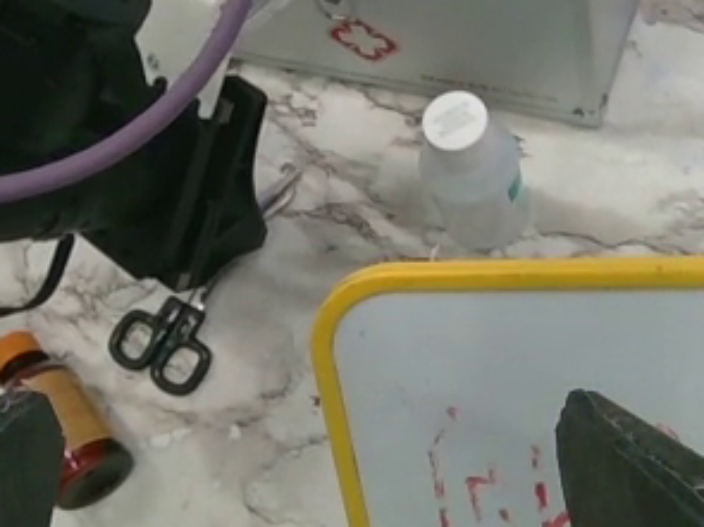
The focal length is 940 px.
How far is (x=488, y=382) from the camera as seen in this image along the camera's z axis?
238 millimetres

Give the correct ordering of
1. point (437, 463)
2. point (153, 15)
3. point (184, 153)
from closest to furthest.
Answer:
point (437, 463) → point (153, 15) → point (184, 153)

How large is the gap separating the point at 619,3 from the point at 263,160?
0.211 metres

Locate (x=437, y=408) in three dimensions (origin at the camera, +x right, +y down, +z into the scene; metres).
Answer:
(0.022, 0.038, 0.245)

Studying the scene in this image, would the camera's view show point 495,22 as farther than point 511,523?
Yes

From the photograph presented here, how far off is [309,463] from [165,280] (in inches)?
4.79

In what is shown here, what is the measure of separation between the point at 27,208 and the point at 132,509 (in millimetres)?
208

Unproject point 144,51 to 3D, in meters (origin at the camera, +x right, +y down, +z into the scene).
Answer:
(-0.083, -0.084, 0.373)

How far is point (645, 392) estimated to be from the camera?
0.227 metres

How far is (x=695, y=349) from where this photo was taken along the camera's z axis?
218 mm

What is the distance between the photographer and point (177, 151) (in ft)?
1.282

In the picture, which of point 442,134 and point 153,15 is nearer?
point 153,15

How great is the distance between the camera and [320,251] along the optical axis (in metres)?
0.511

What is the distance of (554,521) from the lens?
256mm

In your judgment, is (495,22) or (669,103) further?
(669,103)

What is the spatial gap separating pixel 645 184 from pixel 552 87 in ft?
0.224

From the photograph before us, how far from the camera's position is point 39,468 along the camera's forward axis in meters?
0.137

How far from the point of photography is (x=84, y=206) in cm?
36.5

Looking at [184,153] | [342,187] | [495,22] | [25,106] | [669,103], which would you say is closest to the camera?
[25,106]

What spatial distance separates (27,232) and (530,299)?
21.5 cm

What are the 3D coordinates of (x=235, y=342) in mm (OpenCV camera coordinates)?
(-63, 43, 504)

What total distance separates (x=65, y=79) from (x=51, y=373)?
0.757 feet

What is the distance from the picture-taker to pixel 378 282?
0.231 meters
